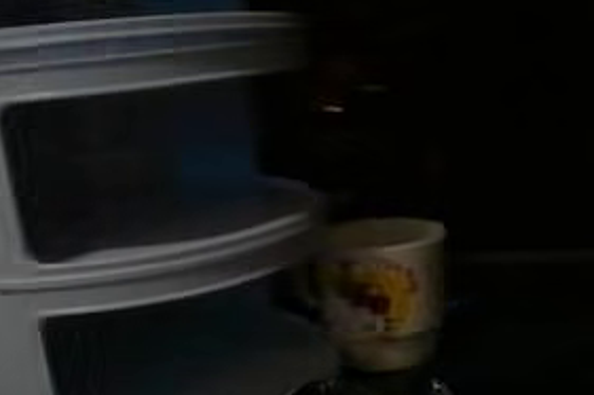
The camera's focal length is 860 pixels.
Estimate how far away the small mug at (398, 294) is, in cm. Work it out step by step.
Real size ≈ 7.8 cm
Opposite edges: (318, 294), (442, 294)
Size in pixels = 442 - 318 = 124 px
Distance from the camera = focal length × real size / size in pixels = 860 × 7.8 / 124 = 54.1 cm
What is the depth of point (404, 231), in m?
0.556
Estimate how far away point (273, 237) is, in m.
0.439
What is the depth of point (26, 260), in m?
0.402
